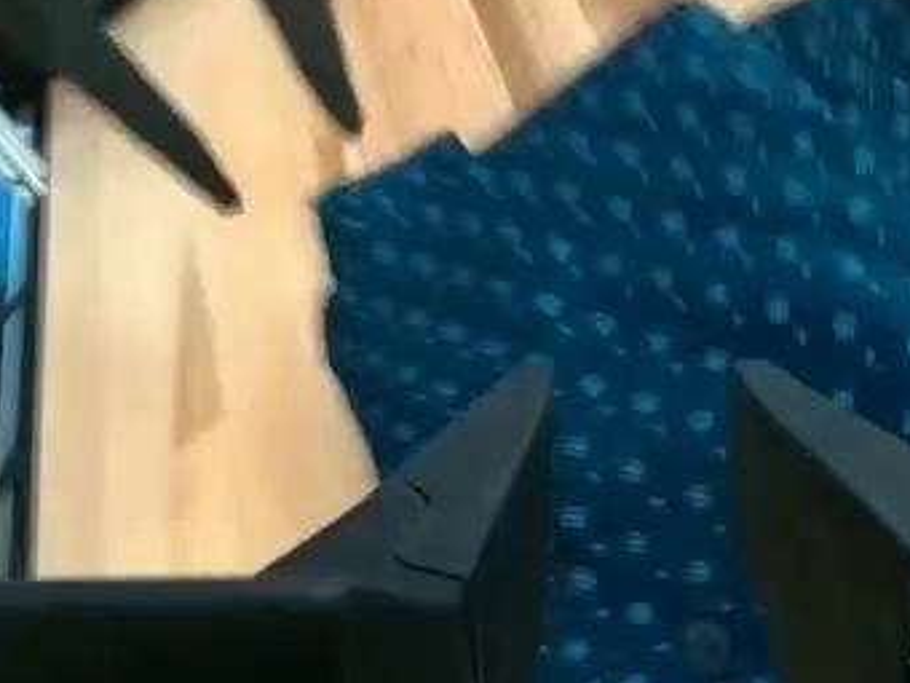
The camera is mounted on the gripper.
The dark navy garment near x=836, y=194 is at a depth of 25.6 centimetres.
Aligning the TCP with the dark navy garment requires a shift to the right.
